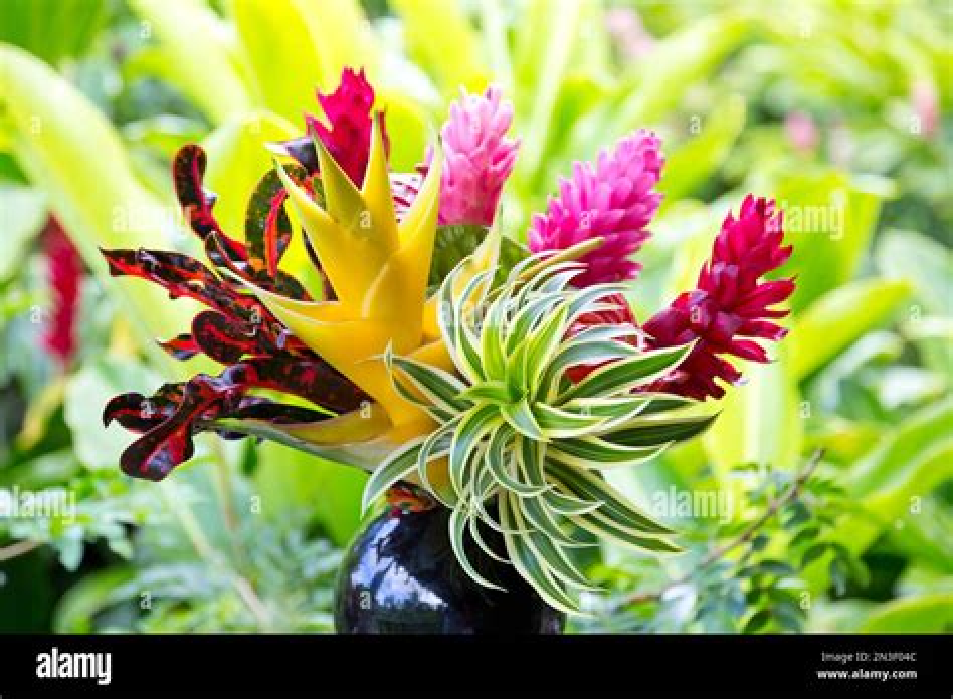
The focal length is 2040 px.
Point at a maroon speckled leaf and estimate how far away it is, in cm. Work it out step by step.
Pixel: (224, 402)
Edge pixels: (107, 424), (342, 376)
Apparent span = √((342 − 107)² + (424 − 376)²) = 240 px
True span ≈ 16.7 cm
Distance from the camera = focal length × true span / apparent span = 2040 × 16.7 / 240 = 141.9 cm
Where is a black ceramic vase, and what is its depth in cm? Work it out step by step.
Pixel: (431, 583)
Edge pixels: (342, 563), (563, 615)
Apparent span = √((563 − 342)² + (615 − 563)²) = 227 px
True span ≈ 16.4 cm
Distance from the camera = focal length × true span / apparent span = 2040 × 16.4 / 227 = 147.4 cm
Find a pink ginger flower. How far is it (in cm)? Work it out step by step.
Pixel: (726, 304)
Edge pixels: (682, 394), (773, 201)
Apparent span = √((773 − 682)² + (394 − 201)²) = 213 px
True span ≈ 14.9 cm
Distance from the camera = focal length × true span / apparent span = 2040 × 14.9 / 213 = 142.7 cm
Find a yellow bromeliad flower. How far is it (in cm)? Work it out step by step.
Pixel: (370, 292)
Edge pixels: (370, 436), (374, 119)
Apparent span = √((374 − 370)² + (436 − 119)²) = 317 px
True span ≈ 22.3 cm
Distance from the camera = focal length × true span / apparent span = 2040 × 22.3 / 317 = 143.5 cm
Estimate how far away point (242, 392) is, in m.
1.430
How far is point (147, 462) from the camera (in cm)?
140.2
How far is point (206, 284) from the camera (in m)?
1.434
